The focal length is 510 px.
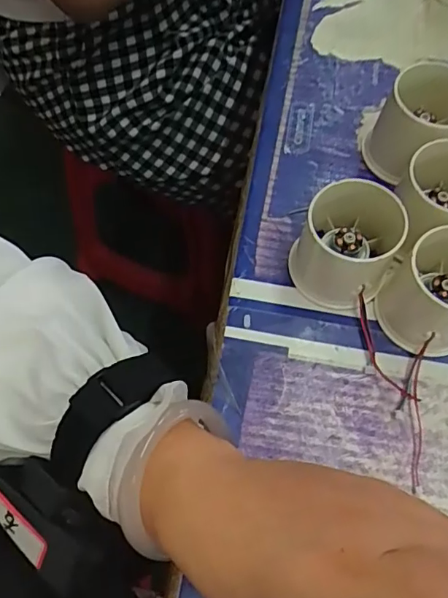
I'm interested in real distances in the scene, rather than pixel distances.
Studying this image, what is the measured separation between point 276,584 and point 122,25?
51.8 centimetres

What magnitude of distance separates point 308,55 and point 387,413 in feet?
0.875

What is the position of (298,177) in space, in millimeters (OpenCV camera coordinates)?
(48, -78, 343)

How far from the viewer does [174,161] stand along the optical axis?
576 millimetres

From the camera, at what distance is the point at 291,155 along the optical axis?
1.155 ft

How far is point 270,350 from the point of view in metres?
0.292

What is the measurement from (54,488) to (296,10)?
375mm

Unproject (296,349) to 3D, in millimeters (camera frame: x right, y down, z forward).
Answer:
(41, 29, 293)

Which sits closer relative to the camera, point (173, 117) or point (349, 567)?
point (349, 567)

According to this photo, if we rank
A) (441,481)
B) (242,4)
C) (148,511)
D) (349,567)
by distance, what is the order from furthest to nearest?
(242,4), (441,481), (148,511), (349,567)

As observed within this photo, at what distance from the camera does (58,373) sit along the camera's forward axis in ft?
0.775

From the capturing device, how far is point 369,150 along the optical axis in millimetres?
352

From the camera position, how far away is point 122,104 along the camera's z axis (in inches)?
21.05

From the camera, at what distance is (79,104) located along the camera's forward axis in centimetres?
55.4

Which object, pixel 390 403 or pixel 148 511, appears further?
pixel 390 403

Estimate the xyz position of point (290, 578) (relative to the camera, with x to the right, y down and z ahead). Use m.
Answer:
(0.024, 0.103, 0.183)

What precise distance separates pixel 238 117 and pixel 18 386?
0.416 meters

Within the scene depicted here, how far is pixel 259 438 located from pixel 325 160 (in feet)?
0.623

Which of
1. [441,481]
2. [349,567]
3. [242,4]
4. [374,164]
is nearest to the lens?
[349,567]

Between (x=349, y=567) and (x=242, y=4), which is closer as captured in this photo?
(x=349, y=567)

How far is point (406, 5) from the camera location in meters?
0.416

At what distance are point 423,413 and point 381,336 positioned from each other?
47 mm

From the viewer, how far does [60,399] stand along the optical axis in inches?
9.16
